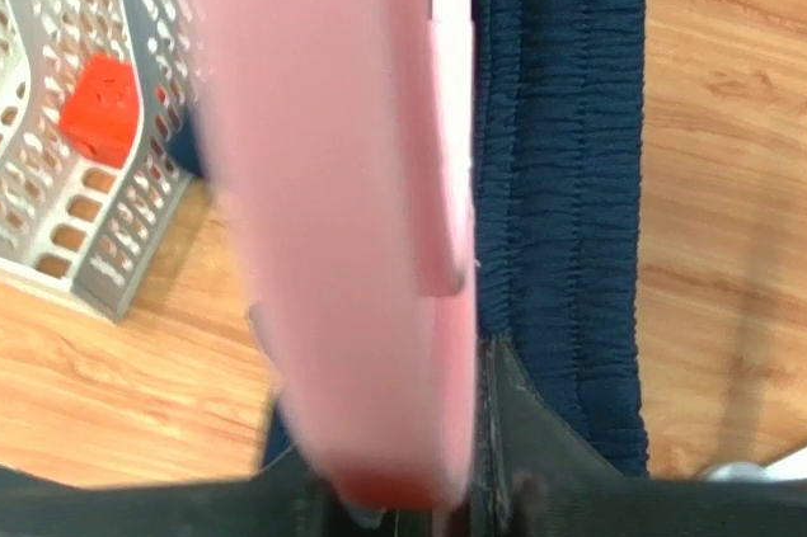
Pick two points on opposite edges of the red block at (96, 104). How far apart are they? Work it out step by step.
Actual size ~ 5.3 cm
Endpoints: (71, 92), (138, 125)
Size in the image = sqrt((138 - 71)**2 + (125 - 92)**2) = 75 px
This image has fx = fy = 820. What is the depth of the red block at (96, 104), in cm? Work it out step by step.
Distance from the camera = focal length * actual size / size in the image = 820 * 5.3 / 75 = 57.9 cm
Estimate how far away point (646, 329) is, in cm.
59.5
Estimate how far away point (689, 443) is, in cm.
57.0
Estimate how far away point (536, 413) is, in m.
0.10
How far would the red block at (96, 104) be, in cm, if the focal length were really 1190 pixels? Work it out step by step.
Distance from the camera = focal length * actual size / size in the image = 1190 * 5.3 / 75 = 84.1 cm
